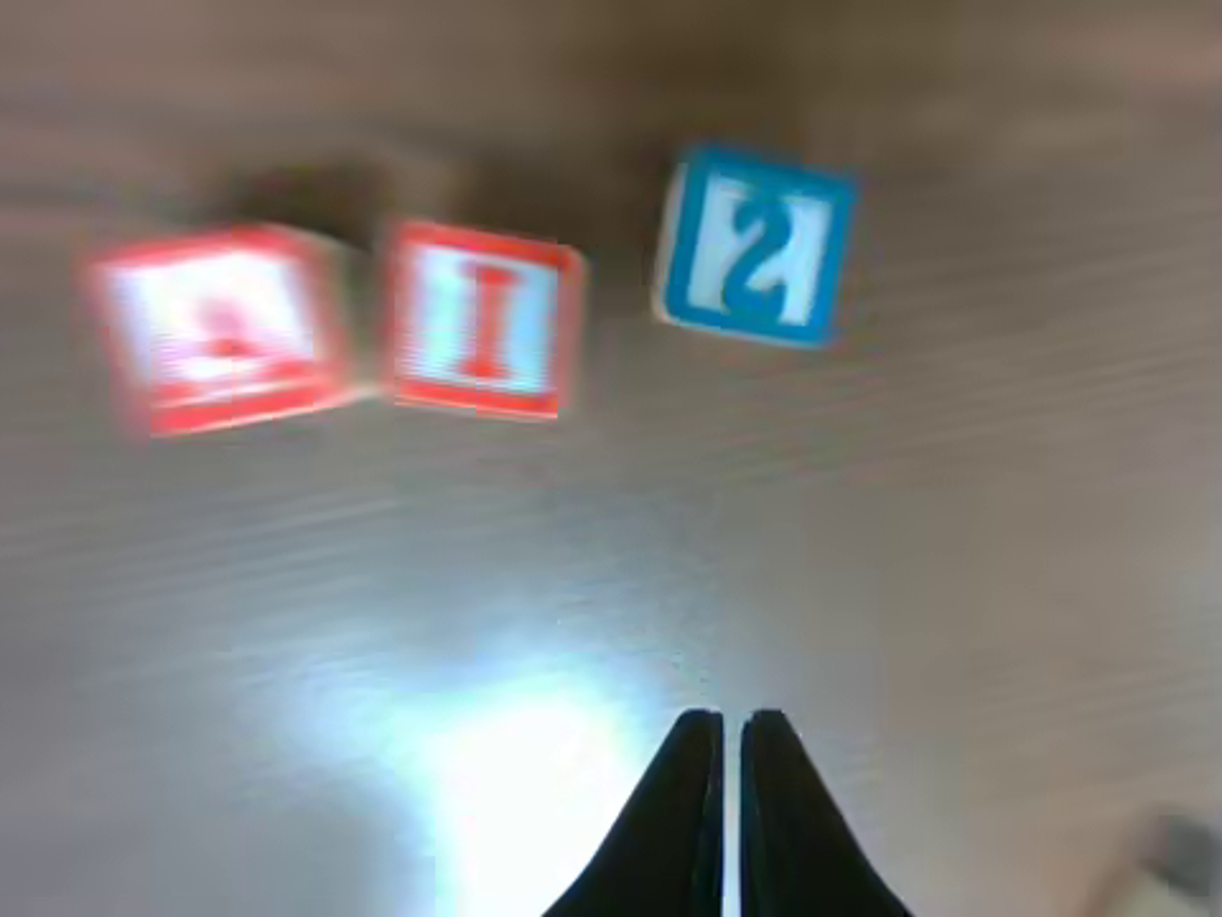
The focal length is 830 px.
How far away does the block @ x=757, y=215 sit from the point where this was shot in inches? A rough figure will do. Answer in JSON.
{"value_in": 5}
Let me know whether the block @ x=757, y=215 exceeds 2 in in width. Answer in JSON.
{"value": false}
